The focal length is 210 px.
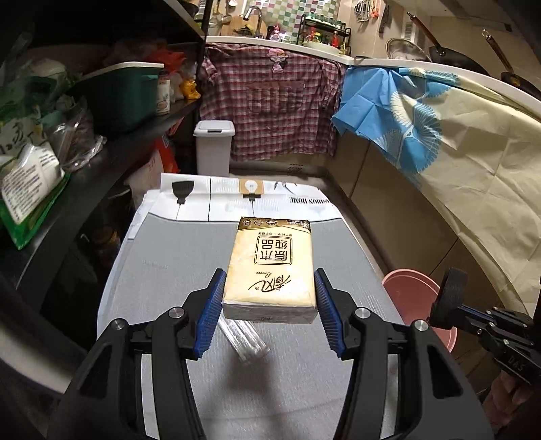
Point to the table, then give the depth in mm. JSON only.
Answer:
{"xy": [162, 271], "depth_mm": 288}

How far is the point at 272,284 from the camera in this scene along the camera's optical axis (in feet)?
0.364

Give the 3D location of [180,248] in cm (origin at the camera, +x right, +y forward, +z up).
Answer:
(-15.8, 33.5, -4.8)

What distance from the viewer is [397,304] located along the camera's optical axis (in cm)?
46.7

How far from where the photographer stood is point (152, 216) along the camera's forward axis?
36.8 centimetres

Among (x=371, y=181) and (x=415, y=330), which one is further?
(x=371, y=181)

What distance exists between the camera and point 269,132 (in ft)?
3.629

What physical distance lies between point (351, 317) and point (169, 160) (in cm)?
85.6

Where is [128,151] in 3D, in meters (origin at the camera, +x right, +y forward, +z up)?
(-0.264, 0.304, 0.129)

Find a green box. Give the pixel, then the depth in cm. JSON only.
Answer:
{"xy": [118, 95], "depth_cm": 28.3}

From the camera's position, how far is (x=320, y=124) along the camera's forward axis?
111.7 centimetres

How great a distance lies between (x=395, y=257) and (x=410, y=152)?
1.296 feet

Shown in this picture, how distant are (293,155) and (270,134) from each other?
21.7cm

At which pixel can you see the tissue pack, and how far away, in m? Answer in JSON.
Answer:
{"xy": [271, 267], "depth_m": 0.118}

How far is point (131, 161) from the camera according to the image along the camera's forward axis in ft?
1.064

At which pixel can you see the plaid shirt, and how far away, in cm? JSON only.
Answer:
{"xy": [271, 108], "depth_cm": 102.1}

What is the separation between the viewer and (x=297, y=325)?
0.262m

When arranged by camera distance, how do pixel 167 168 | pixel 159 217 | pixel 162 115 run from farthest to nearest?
pixel 167 168, pixel 162 115, pixel 159 217

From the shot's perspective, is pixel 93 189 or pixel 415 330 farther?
pixel 93 189

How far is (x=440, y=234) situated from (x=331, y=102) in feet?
2.899

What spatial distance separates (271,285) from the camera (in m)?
0.111
